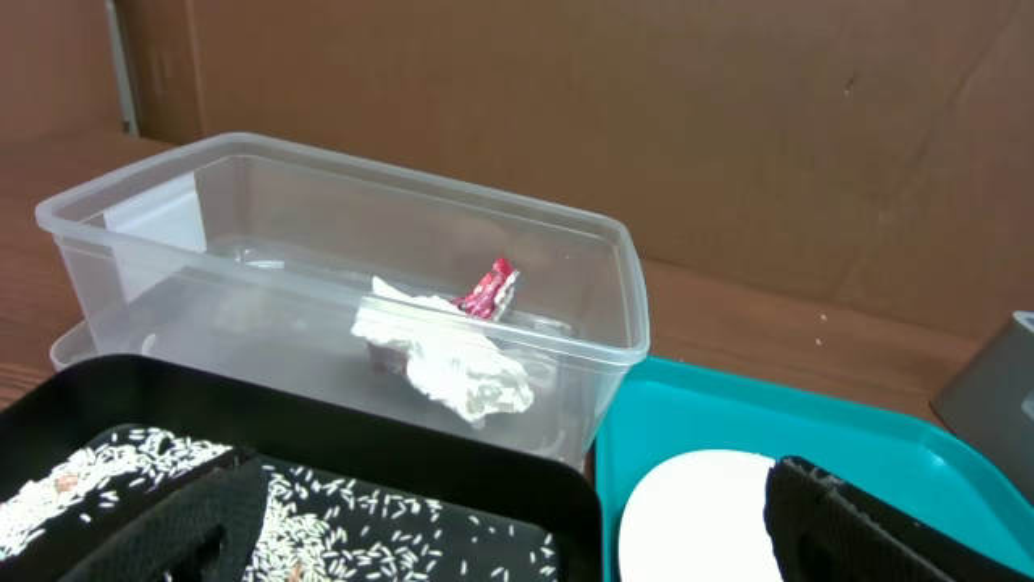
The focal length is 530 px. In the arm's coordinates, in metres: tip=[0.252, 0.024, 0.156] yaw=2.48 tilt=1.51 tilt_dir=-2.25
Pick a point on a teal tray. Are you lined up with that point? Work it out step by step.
Teal tray: pixel (687, 409)
Where the gripper would land, going straight down: below the image
Offset right in the image ~ 0.166 m
Offset up in the image ~ 0.231 m
Image right, in the arm's axes = (cos(yaw), sin(yaw)) = (cos(2.48), sin(2.48)) = (-0.789, 0.614)
Image up, in the arm's axes = (-sin(yaw), cos(yaw)) = (-0.614, -0.789)
Move = offset right * image right + offset up * image up = 0.166 * (-0.789, 0.614) + 0.231 * (-0.614, -0.789) = (-0.273, -0.080) m
Goal = tip + move = (0.252, 0.024) + (-0.273, -0.080) = (-0.021, -0.056) m
Distance to move = sqrt((-0.273)**2 + (-0.080)**2) = 0.284 m
Lined up (within 0.02 m)? 0.284 >= 0.02, so no
